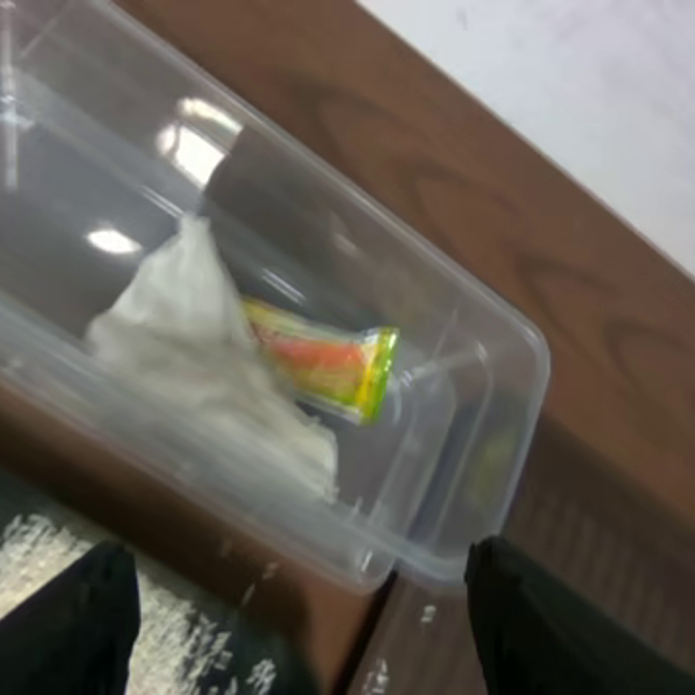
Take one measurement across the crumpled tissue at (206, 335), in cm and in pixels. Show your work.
Physical span ≈ 12.4 cm
Opposite edges: (135, 275), (335, 442)
Span in pixels = √((335 − 135)² + (442 − 275)²) = 261 px
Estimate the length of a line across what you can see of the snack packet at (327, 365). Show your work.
Physical span ≈ 7.3 cm
Opposite edges: (262, 352), (387, 378)
Span in pixels = √((387 − 262)² + (378 − 352)²) = 128 px
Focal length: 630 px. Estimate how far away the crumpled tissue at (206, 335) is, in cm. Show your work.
Distance from the camera = focal length × physical span / span in pixels = 630 × 12.4 / 261 = 29.9 cm
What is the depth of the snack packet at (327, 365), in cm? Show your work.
Distance from the camera = focal length × physical span / span in pixels = 630 × 7.3 / 128 = 35.9 cm
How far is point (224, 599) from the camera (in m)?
0.315
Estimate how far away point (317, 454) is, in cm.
26.7
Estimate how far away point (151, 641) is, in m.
0.296
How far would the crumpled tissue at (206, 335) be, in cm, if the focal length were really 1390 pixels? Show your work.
Distance from the camera = focal length × physical span / span in pixels = 1390 × 12.4 / 261 = 66.0 cm
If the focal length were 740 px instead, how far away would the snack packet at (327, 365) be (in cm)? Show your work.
Distance from the camera = focal length × physical span / span in pixels = 740 × 7.3 / 128 = 42.2 cm
